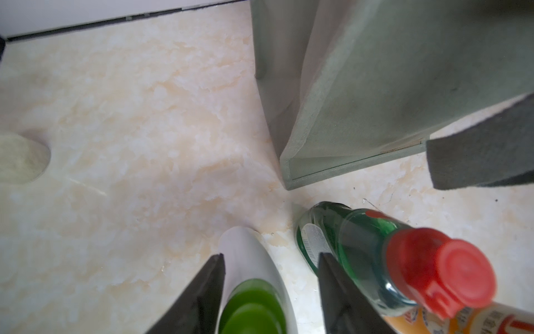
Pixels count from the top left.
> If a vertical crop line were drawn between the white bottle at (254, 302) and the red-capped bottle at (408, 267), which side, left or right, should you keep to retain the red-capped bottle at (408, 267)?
right
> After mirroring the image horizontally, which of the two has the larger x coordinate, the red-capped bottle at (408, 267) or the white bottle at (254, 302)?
the white bottle
